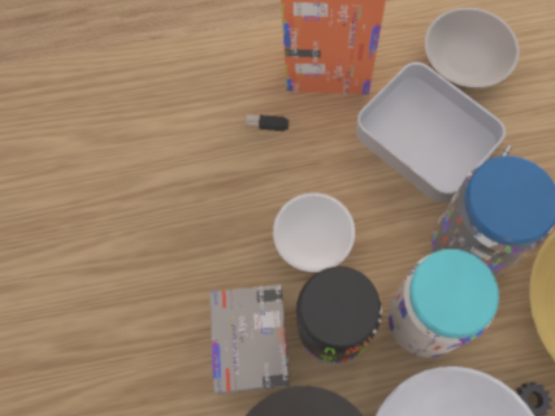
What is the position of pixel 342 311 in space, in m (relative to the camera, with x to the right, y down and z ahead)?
(0.053, 0.084, 0.509)

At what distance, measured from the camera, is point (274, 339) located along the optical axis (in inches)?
22.85

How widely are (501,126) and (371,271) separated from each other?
0.208m

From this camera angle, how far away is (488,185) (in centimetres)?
49.5

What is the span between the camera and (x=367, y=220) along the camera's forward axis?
64.4 cm

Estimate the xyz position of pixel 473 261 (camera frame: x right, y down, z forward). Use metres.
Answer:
(0.157, 0.043, 0.488)

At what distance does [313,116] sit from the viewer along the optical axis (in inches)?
27.03

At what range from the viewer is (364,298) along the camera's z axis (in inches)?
20.13

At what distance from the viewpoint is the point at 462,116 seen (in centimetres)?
67.5

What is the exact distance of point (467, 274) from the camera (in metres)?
0.484

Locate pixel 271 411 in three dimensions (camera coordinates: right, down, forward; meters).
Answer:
(-0.003, 0.112, 0.351)

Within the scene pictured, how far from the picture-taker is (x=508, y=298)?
24.05 inches

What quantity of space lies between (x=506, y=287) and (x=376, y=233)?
0.141 metres

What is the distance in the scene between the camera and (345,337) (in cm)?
50.2
